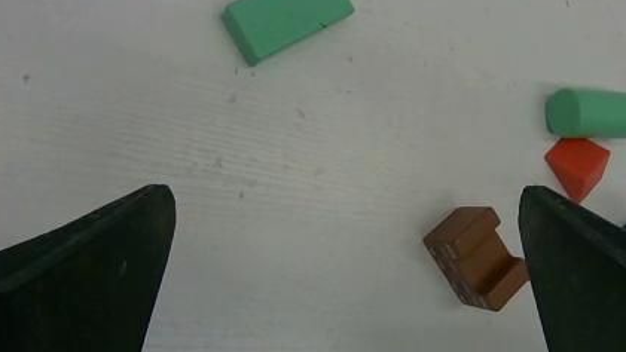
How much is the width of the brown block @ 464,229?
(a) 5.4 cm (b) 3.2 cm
b
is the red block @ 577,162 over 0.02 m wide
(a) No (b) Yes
b
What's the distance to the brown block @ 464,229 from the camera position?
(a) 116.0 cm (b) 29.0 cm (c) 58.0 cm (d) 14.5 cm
b
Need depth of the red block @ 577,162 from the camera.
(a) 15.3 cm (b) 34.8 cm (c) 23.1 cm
b
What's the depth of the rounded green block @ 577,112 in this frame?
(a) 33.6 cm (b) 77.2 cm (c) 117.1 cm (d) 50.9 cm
a
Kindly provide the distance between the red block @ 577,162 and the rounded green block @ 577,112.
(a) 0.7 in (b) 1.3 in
b
